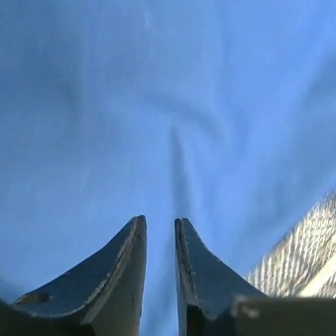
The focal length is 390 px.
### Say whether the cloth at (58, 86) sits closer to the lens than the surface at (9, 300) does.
Yes

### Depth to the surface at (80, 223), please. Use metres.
0.225 m from the camera.

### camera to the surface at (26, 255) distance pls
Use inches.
Its depth is about 8.7 in.

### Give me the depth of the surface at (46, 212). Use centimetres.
Close to 21.0 cm.

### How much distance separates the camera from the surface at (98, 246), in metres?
Roughly 0.243 m from the viewpoint.

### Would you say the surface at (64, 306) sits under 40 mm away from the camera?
No

